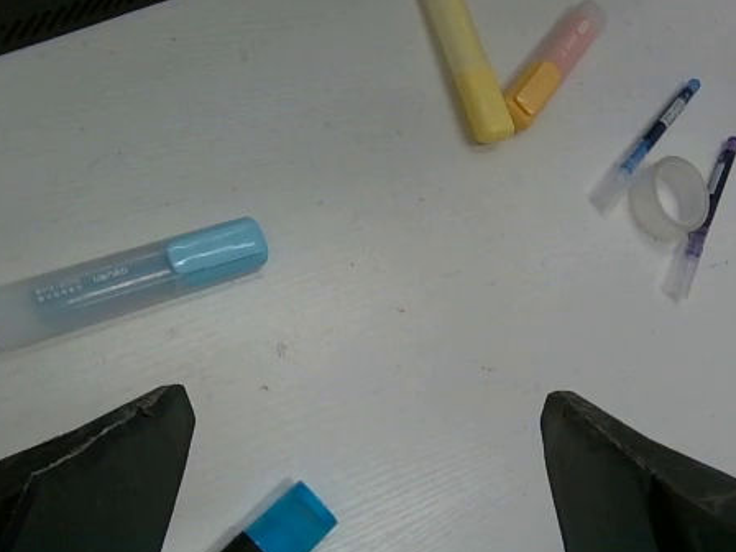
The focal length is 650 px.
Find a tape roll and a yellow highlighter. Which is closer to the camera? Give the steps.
Tape roll: at (674, 173), depth ≈ 41.8 cm
Yellow highlighter: at (477, 86), depth ≈ 35.8 cm
Compare the depths: 35.8 < 41.8
Closer to the camera: yellow highlighter
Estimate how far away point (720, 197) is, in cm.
44.5
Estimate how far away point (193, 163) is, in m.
0.302
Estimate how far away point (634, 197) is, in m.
0.406
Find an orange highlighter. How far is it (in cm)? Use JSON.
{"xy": [580, 25], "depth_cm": 40.5}
